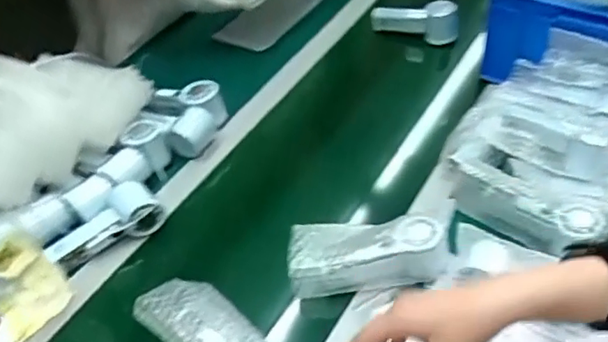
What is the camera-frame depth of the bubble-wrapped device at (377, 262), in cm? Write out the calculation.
Edges: (287, 263), (447, 249)
True size parallel to the image plane ≈ 20.3 cm
Size in pixels = sqrt((447 - 287)^2 + (263 - 249)^2) = 161 px
Focal length ≈ 560 px
Depth = focal length * true size / size in pixels = 560 * 20.3 / 161 = 70.6 cm
